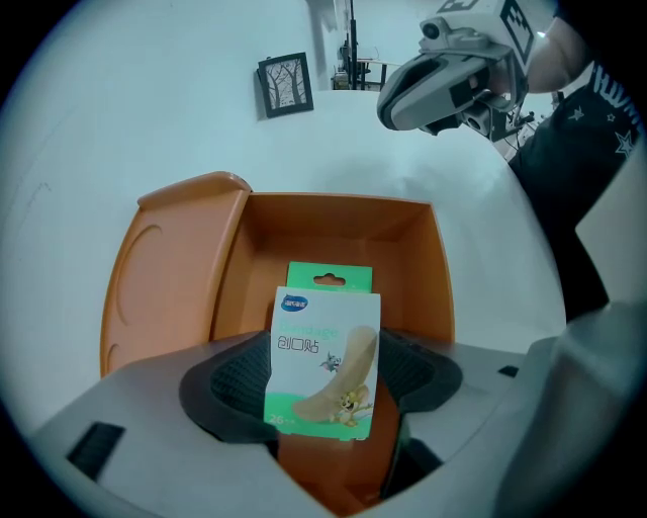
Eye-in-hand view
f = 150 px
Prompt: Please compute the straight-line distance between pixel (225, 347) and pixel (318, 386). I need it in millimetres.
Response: 60 mm

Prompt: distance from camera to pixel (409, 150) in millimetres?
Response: 215 mm

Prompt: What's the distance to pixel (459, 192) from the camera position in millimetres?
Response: 173 mm

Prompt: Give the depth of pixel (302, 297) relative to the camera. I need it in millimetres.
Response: 94 mm

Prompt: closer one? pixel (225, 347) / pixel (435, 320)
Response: pixel (225, 347)

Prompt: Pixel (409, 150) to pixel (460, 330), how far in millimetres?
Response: 281 mm

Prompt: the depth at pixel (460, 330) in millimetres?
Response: 115 mm

